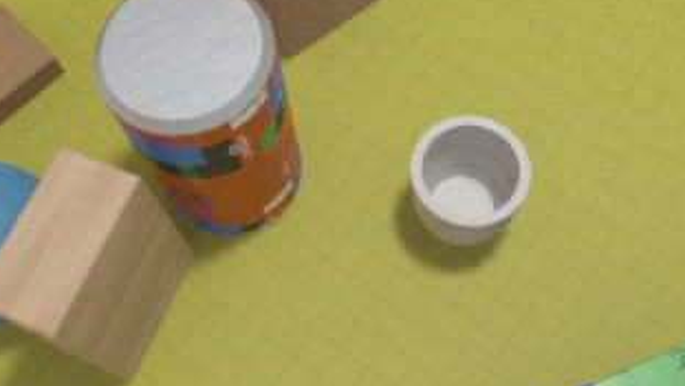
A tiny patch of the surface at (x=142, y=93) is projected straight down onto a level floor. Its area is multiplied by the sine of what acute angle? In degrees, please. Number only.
90
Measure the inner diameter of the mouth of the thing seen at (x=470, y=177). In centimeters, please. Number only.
4.1
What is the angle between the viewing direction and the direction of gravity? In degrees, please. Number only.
20
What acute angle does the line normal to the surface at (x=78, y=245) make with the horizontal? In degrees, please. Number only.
90
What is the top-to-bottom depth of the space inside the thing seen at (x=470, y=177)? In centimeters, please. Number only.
4.5
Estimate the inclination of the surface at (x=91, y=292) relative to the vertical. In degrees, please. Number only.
1
